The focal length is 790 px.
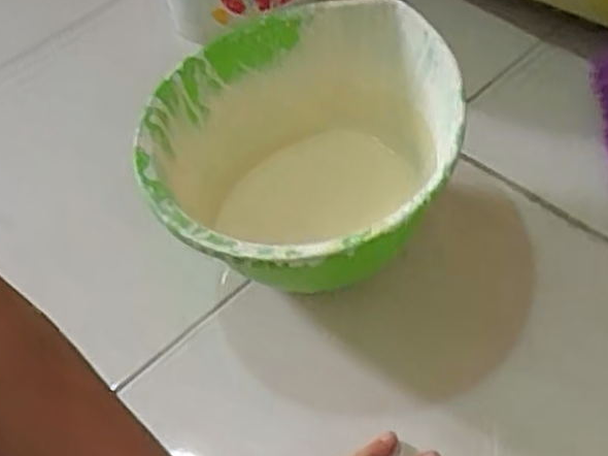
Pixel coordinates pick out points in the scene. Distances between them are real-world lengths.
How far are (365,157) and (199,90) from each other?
5.73 inches

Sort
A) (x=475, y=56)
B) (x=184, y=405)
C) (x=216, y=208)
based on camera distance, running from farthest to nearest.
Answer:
1. (x=475, y=56)
2. (x=216, y=208)
3. (x=184, y=405)

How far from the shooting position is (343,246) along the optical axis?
48.7cm

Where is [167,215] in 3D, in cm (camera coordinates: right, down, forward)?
(-9.0, -0.8, 52.9)

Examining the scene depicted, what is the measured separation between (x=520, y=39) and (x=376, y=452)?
20.86 inches

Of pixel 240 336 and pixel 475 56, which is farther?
pixel 475 56

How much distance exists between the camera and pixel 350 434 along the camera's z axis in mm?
546

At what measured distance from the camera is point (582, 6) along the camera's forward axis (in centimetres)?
77.8

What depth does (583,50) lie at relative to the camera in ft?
2.558

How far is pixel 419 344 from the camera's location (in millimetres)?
644

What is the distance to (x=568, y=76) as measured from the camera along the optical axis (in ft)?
2.526

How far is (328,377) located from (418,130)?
211mm

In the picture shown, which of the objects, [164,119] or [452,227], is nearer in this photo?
[164,119]

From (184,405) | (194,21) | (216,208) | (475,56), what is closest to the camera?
(184,405)

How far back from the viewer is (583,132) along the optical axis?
0.708 metres

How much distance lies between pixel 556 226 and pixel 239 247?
0.291m

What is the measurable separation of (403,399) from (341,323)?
4.76 inches

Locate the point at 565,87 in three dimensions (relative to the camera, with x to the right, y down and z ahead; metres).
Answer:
(0.251, -0.135, 0.759)

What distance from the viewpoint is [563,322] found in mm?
614

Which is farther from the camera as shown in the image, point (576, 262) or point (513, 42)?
point (513, 42)

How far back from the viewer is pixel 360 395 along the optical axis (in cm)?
56.0

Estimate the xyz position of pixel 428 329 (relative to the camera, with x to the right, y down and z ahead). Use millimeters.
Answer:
(102, 84, 648)

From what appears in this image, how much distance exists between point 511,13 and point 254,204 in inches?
15.84
